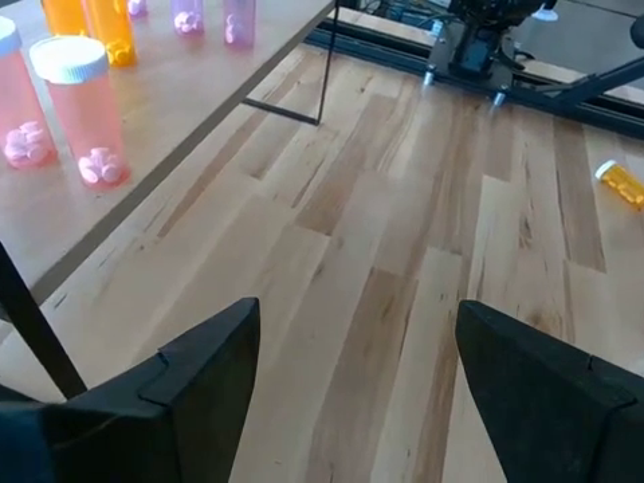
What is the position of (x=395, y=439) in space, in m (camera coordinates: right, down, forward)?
(0.049, 0.132, 0.288)

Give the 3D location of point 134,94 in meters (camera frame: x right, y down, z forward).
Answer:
(-0.112, -0.088, 0.261)

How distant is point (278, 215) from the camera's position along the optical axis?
1.368 ft

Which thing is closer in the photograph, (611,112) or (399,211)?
(399,211)

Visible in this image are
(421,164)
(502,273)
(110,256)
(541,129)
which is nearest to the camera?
(110,256)

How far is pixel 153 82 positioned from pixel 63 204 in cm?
11.3

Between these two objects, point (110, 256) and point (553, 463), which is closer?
point (553, 463)

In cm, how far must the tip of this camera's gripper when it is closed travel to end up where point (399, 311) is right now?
25.7

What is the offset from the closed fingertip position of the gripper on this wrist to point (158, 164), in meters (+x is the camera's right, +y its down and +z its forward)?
(-0.094, -0.059, 0.113)

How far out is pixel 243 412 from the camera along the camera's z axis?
9.0cm

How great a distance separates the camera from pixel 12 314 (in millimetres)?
158

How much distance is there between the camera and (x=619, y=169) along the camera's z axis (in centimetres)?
51.2

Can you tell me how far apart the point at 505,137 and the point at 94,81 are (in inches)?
20.35

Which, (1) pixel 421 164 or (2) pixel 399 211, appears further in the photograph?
(1) pixel 421 164

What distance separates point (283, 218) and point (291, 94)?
22.9 centimetres

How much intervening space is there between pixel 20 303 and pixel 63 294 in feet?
0.637

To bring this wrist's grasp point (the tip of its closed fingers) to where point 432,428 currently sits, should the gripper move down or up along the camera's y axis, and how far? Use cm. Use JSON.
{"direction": "down", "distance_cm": 10.9}

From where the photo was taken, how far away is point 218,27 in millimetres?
338

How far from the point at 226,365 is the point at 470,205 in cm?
42.9

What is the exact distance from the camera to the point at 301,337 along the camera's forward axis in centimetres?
33.1

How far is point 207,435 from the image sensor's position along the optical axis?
6.8 cm

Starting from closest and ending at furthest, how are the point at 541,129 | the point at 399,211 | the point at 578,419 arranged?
the point at 578,419, the point at 399,211, the point at 541,129

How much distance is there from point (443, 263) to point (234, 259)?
7.47 inches

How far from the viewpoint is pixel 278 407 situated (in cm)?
29.3

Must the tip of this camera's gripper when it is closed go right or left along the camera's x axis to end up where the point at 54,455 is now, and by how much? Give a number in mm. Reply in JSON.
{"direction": "left", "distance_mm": 33}

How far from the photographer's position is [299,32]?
1.174 ft

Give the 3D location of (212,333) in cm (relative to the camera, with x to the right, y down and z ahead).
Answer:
(-2.1, 1.7, 8.3)
